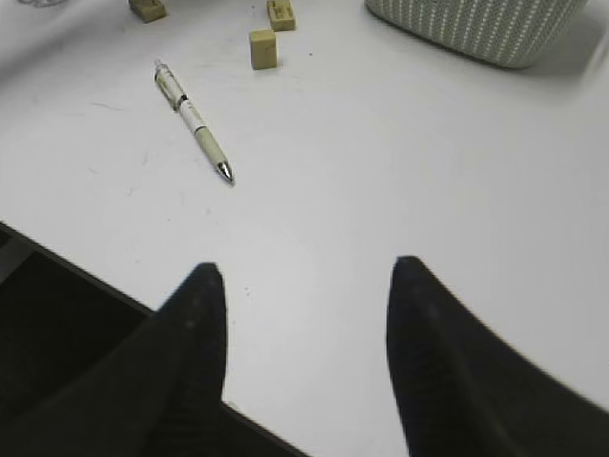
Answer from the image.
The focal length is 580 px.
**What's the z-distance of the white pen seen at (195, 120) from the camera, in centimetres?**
~45 cm

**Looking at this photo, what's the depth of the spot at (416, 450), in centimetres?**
~10 cm

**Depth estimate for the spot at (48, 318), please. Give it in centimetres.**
~119 cm

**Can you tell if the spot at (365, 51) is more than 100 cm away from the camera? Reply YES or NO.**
NO

